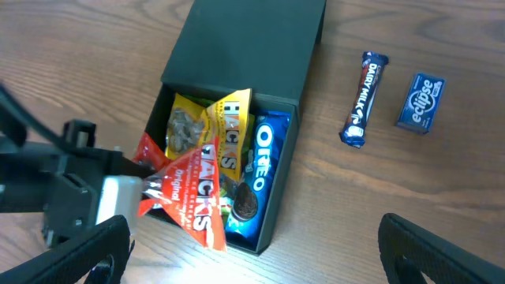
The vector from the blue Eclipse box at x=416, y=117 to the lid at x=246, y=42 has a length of 248 millimeters.
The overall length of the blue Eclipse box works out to 80 millimeters.
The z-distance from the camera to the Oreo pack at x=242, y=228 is 313 millimeters.
